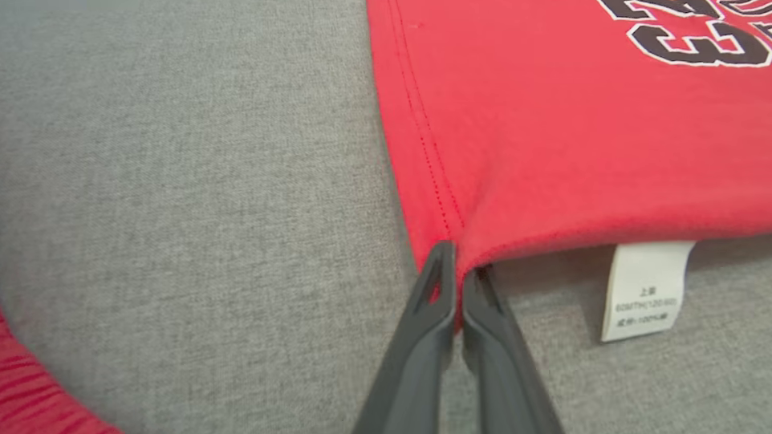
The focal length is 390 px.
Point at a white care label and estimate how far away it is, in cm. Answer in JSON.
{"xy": [648, 270], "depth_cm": 11.3}
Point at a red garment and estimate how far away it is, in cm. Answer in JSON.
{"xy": [633, 100], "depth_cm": 17.2}
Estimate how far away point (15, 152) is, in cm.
14.1
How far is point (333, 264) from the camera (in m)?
0.124
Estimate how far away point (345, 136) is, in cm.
15.4
